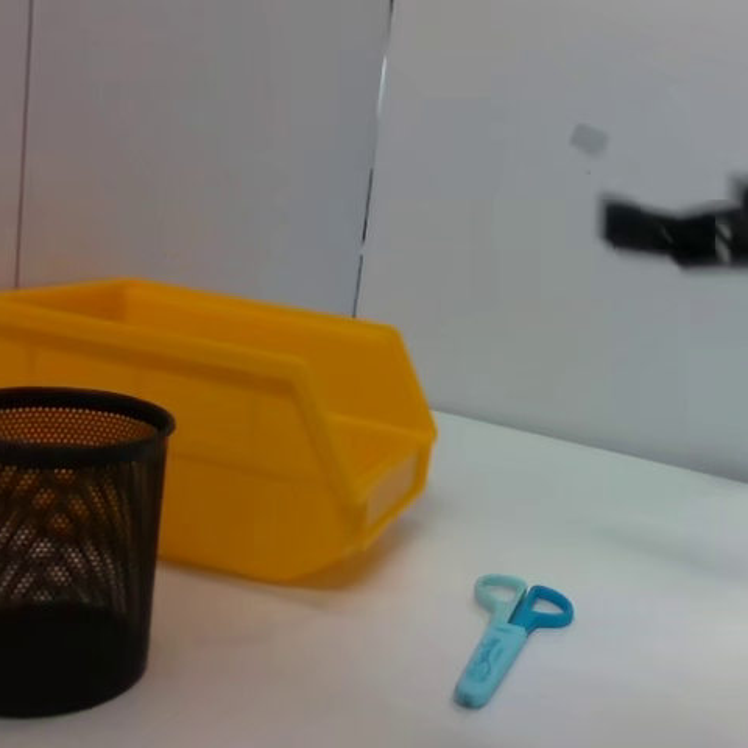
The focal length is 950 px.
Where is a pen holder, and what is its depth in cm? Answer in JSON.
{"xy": [55, 578], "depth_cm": 34.6}
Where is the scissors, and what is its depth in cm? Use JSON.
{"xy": [507, 636], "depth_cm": 45.0}
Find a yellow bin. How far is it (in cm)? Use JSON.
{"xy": [226, 452], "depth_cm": 46.7}
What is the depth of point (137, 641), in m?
0.378
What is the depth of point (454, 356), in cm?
89.2
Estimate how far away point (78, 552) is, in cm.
34.7
